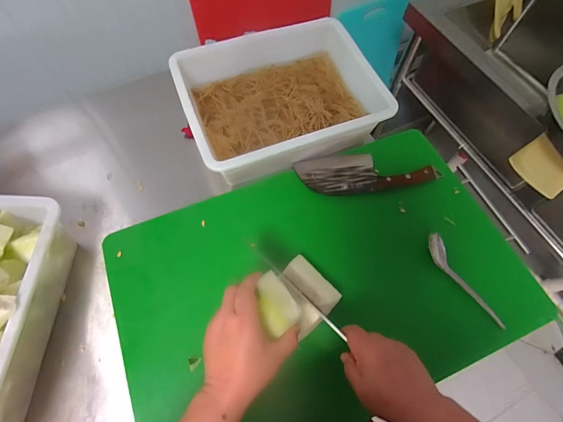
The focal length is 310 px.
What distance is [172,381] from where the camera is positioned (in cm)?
45.8

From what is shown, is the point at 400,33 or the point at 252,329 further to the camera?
the point at 400,33

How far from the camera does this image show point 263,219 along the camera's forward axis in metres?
0.55

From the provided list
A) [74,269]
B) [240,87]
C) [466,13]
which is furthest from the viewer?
[466,13]

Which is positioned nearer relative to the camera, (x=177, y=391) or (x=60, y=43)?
(x=177, y=391)

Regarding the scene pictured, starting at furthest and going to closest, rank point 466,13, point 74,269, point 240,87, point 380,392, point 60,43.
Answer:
1. point 466,13
2. point 60,43
3. point 240,87
4. point 74,269
5. point 380,392

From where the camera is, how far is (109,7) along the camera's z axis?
2.449ft

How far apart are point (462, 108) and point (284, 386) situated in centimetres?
101.4

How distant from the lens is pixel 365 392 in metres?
0.33

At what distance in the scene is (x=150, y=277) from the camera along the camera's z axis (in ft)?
1.66

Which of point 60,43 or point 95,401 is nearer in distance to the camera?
point 95,401

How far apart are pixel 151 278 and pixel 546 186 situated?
0.88m

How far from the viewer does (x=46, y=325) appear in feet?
1.55

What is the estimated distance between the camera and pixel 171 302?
0.50 metres

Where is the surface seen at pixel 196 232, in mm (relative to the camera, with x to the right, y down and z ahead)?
(-149, 37, 549)

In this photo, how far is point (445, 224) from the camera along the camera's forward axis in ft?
1.83

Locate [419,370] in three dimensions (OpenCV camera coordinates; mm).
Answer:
(149, 172, 338)

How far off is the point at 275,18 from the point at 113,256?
769mm

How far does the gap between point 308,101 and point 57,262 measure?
52.7cm

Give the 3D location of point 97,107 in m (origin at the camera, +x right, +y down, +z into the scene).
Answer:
(-0.495, -0.278, 0.842)

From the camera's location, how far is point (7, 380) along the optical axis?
387 millimetres

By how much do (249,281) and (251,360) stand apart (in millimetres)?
84

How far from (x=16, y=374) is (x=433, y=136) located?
1.78 m
